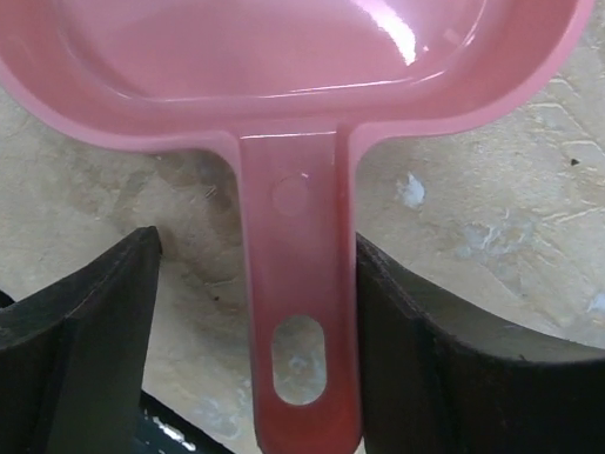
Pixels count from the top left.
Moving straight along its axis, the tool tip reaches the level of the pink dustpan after 4.1 cm.
